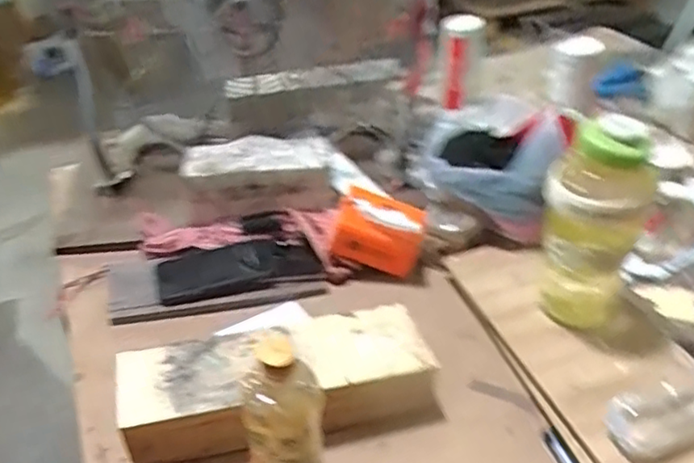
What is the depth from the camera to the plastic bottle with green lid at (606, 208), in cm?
71.3
